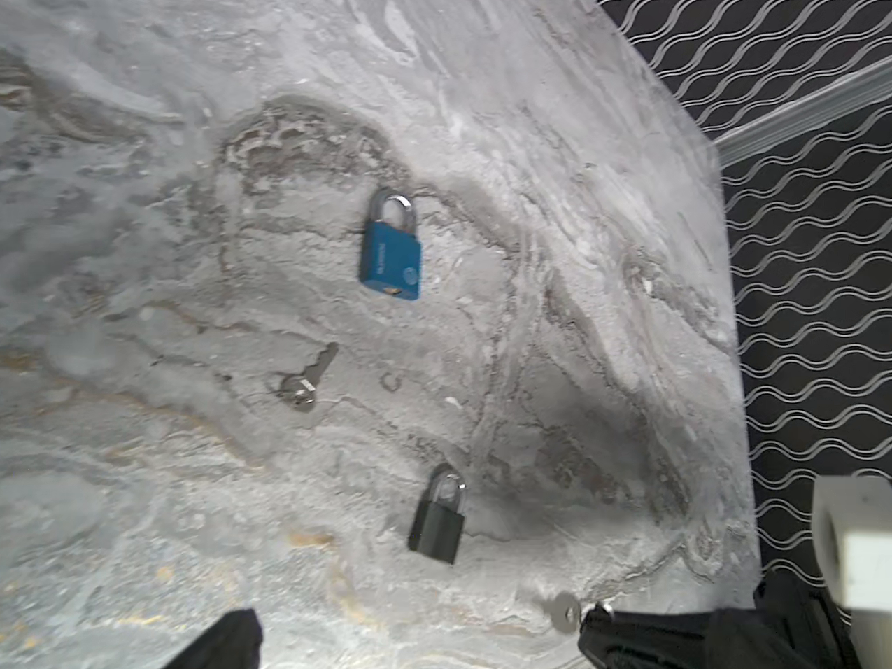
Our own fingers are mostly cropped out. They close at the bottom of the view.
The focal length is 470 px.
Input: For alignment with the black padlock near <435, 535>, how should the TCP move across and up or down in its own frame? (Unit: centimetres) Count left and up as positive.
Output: [3, -12]
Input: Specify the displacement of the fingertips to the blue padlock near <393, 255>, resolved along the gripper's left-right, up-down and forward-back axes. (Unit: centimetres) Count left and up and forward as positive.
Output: [5, 2, 22]
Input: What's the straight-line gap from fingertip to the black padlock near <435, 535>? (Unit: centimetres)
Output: 19
